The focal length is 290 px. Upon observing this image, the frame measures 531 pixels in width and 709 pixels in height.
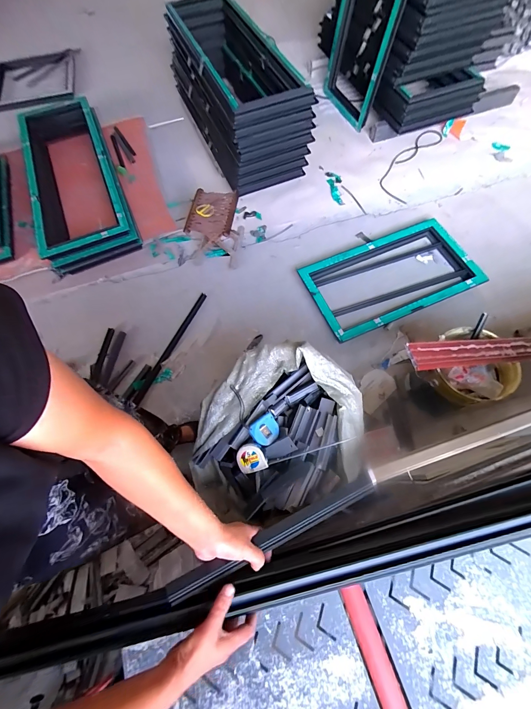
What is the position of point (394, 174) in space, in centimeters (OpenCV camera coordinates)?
(85.4, -119.0, 194.7)

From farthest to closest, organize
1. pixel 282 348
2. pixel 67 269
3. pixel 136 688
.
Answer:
pixel 67 269 → pixel 282 348 → pixel 136 688

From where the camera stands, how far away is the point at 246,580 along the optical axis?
0.480 meters

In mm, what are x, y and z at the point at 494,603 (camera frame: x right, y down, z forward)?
(421, 457, 541)

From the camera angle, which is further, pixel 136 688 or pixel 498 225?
pixel 498 225

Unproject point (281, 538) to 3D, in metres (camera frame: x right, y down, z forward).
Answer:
(0.027, 0.312, 0.499)

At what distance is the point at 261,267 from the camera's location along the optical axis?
1728 millimetres

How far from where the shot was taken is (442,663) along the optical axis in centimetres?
51.1

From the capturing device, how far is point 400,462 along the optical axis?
638 mm

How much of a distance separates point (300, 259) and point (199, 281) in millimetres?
606

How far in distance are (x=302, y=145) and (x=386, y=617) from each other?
6.791 feet

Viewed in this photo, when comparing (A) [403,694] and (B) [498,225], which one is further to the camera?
(B) [498,225]

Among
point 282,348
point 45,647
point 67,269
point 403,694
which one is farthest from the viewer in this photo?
point 67,269

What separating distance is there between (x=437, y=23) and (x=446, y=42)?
13.9 cm

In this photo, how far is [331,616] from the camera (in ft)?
1.774

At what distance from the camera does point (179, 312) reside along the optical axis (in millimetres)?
1731

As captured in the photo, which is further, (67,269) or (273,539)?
(67,269)

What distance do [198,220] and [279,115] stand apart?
0.697 metres

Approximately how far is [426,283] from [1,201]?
262.8cm

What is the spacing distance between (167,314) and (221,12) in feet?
6.511

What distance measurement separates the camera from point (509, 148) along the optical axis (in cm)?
198.6

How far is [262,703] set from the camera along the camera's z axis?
0.497 metres

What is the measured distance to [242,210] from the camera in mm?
1848
